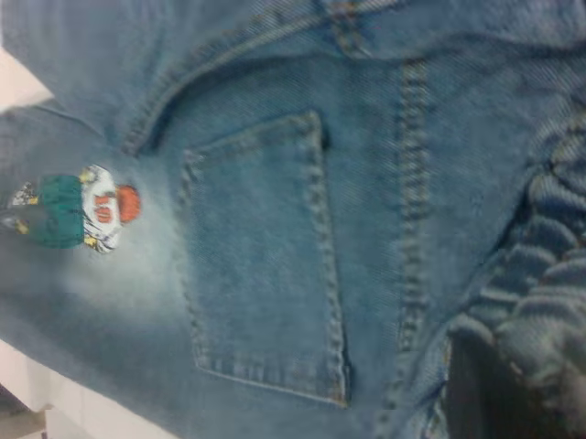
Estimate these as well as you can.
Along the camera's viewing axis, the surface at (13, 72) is fifty-one centimetres out.
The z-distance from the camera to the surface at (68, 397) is forty-nine centimetres.
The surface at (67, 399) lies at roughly forty-nine centimetres from the camera.
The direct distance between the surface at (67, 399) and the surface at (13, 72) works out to thirty centimetres.
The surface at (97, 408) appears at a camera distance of forty-five centimetres.
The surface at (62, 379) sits forty-nine centimetres from the camera.
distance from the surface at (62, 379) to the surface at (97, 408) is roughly six centimetres
